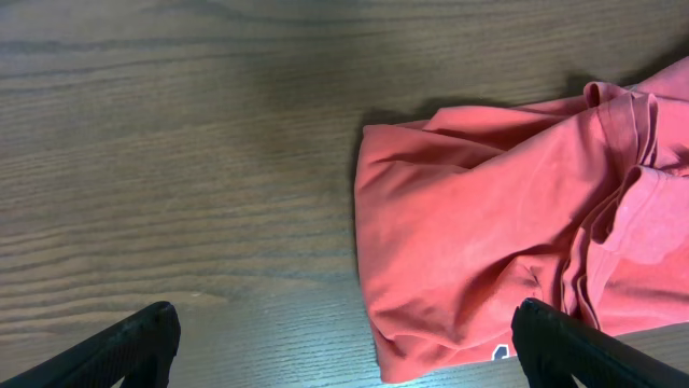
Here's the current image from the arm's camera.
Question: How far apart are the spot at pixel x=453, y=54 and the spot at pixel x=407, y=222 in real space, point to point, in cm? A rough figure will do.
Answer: Around 15 centimeters.

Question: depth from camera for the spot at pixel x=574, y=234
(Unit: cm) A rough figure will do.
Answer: Around 27 centimeters.

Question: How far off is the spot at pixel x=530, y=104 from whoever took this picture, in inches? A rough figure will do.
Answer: Around 11 inches.

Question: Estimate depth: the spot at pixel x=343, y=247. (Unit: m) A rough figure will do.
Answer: Around 0.28 meters.

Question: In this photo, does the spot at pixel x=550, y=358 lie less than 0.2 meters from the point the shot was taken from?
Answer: Yes.

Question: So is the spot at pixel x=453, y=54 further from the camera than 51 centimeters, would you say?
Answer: No.

